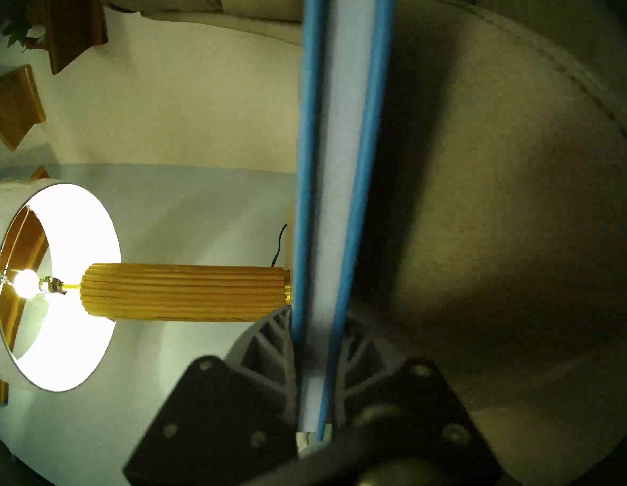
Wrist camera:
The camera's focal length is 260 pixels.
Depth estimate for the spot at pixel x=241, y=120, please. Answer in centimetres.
Approx. 107.8 centimetres
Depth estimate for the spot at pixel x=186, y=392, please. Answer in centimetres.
Approx. 6.5 centimetres
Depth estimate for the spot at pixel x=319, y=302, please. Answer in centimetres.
Approx. 9.8 centimetres
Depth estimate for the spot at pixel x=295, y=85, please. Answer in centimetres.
Approx. 96.9 centimetres
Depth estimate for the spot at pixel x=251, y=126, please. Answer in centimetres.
Approx. 111.0 centimetres
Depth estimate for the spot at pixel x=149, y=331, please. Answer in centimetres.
Approx. 78.3 centimetres
